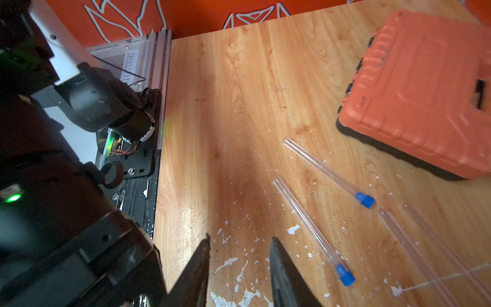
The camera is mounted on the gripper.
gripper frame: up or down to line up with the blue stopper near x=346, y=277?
down
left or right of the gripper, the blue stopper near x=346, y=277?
right
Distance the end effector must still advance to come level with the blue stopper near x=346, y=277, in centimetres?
7.0
